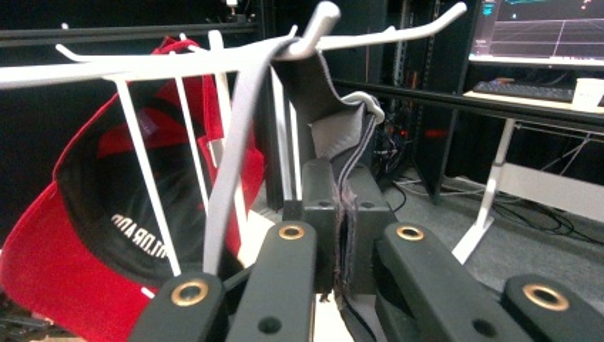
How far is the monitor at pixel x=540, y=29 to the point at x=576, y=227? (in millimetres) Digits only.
1082
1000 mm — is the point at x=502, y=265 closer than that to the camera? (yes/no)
no
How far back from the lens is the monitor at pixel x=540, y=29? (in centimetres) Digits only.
115.5
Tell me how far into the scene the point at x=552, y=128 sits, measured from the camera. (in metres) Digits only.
1.448
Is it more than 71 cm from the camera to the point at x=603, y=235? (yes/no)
yes
